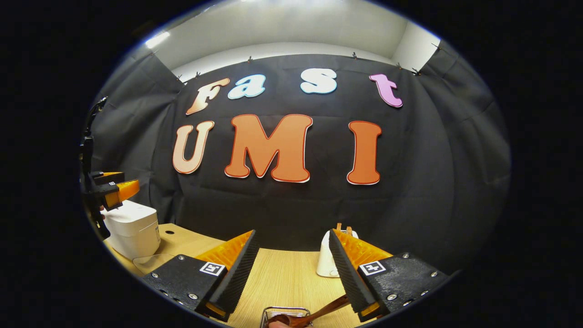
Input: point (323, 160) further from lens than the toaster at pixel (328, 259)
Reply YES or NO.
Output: YES
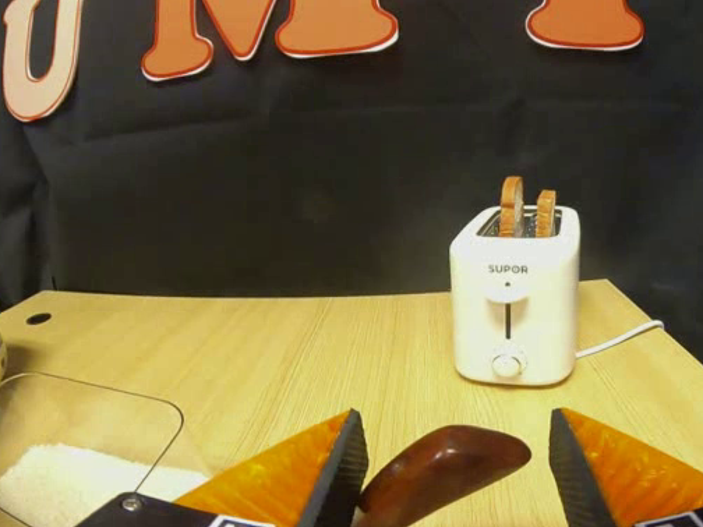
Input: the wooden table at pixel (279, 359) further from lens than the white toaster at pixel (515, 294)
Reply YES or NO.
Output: YES
